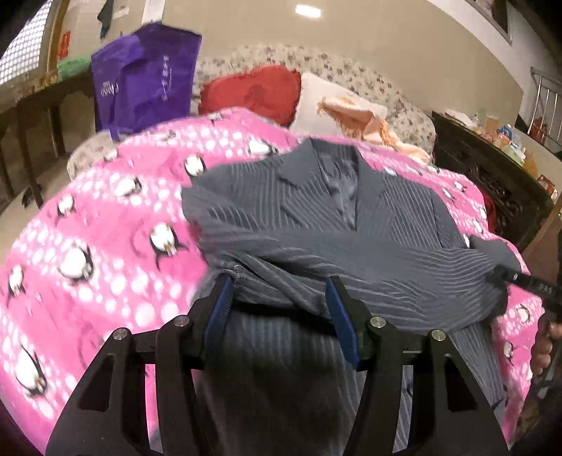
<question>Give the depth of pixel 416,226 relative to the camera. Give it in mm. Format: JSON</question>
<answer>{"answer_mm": 295}</answer>
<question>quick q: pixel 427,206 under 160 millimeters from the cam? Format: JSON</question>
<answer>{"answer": false}</answer>
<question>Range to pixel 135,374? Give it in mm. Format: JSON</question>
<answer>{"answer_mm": 52}</answer>
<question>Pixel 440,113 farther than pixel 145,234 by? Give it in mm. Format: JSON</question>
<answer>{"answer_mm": 777}</answer>
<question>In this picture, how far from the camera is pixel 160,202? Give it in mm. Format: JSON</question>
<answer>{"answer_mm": 248}</answer>
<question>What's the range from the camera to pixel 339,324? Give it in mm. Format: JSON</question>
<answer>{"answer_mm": 87}</answer>
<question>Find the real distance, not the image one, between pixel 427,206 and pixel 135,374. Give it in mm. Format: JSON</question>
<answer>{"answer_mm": 411}</answer>
